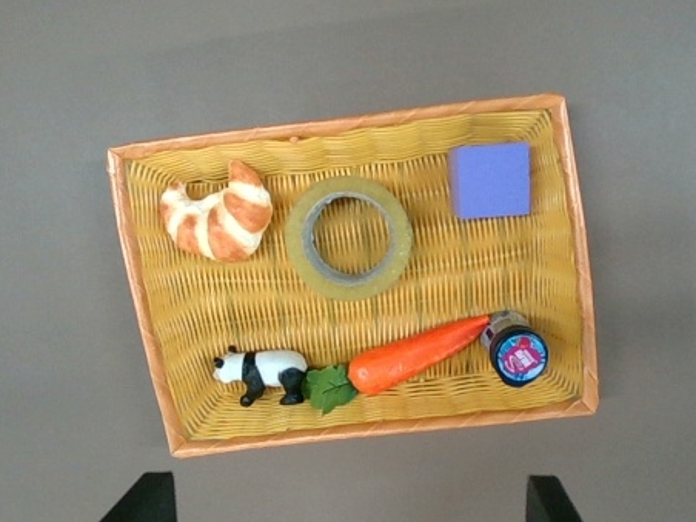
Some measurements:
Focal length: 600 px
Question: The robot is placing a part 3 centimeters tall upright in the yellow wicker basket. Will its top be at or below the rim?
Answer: yes

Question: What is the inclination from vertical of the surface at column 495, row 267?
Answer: 88°

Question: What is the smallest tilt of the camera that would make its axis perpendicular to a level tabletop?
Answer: 7°

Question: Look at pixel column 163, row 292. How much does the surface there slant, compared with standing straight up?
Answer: 23°

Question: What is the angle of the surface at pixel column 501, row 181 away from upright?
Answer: 89°

